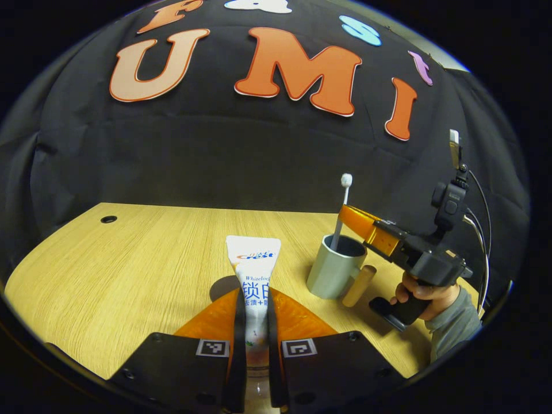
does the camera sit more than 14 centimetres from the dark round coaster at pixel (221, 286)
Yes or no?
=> yes
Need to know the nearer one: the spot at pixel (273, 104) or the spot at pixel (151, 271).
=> the spot at pixel (151, 271)
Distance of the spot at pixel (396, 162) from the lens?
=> 60 centimetres
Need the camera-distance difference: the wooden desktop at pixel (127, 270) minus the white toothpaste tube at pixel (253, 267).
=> 11 centimetres
